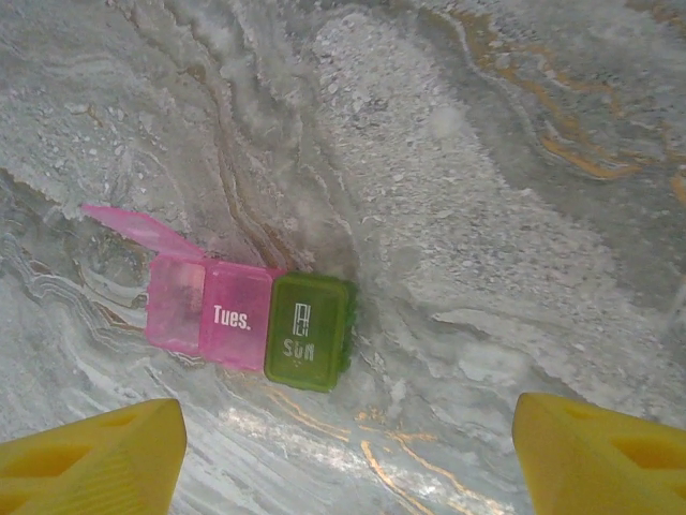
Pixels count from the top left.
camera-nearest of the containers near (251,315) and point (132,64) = containers near (251,315)
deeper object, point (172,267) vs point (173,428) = point (172,267)
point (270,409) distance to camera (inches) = 7
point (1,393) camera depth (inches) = 9
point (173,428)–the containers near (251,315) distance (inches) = 3
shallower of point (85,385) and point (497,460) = point (497,460)
